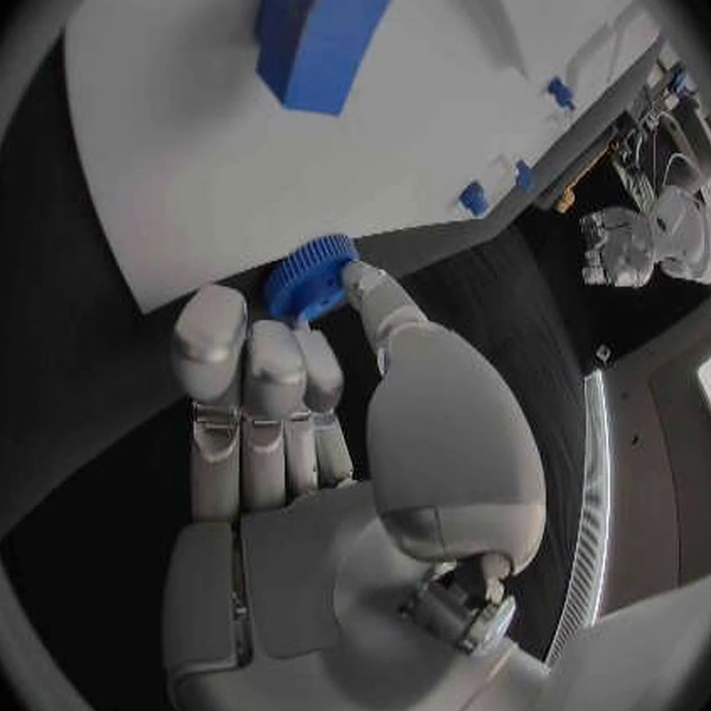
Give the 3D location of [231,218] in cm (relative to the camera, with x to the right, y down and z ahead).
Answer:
(-4.5, -3.9, 6.8)

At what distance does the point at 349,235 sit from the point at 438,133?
2.75 inches

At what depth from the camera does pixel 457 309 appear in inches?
37.43

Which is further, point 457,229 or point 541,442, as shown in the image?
point 541,442

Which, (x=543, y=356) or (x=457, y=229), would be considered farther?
(x=543, y=356)

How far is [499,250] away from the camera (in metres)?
1.416

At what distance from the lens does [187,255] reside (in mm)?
67

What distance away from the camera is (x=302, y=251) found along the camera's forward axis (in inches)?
4.42

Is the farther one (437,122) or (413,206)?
(413,206)

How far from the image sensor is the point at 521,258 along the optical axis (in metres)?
1.592

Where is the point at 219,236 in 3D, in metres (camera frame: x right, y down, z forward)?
(-0.051, -0.036, 0.071)

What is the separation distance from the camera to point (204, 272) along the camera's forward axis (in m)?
0.080

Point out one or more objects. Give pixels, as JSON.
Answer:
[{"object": "small blue gear", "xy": [309, 275]}]

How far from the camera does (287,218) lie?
8.7 centimetres

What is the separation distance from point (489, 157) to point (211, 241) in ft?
0.638

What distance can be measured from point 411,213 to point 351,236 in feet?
0.177

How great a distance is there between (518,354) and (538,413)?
294 millimetres

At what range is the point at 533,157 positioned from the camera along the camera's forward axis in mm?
177
